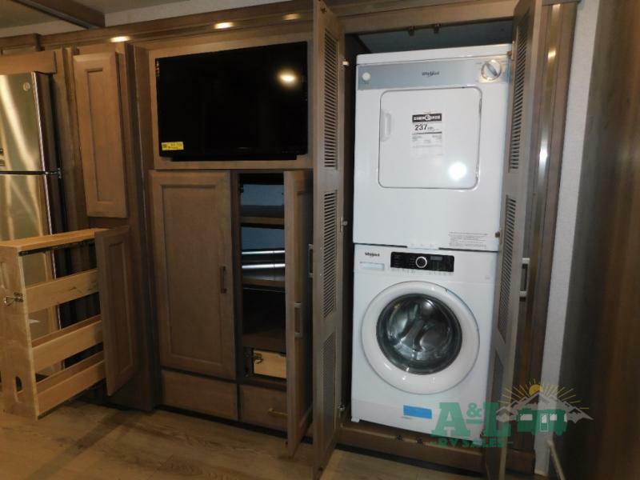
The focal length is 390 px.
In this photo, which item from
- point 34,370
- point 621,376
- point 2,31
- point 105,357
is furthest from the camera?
point 2,31

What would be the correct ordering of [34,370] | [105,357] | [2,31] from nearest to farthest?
[34,370] < [105,357] < [2,31]

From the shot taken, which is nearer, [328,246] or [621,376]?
[621,376]

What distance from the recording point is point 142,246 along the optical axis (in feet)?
6.95

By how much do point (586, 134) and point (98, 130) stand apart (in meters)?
2.27

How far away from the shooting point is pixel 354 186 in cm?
185

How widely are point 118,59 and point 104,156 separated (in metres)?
0.49

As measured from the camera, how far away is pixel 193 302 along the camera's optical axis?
6.94 feet

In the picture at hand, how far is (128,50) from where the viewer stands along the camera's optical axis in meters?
1.94

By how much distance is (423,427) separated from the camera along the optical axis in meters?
1.89

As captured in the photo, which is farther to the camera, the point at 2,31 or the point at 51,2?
the point at 2,31

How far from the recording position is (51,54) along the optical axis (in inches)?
81.4

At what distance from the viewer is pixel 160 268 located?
214 centimetres

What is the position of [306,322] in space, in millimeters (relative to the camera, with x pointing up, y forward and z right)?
(-387, 1837, -65)

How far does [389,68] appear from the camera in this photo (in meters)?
1.75

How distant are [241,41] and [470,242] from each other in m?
1.42

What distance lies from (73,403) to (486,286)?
8.07ft

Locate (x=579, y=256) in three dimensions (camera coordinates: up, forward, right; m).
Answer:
(-0.07, 1.61, 1.06)

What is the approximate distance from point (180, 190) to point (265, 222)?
491 mm

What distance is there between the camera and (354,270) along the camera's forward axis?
190cm

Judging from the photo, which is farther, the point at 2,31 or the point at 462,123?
the point at 2,31

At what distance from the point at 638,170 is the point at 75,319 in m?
2.72

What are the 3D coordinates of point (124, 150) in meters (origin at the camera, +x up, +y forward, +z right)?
(0.46, 2.01, -1.00)
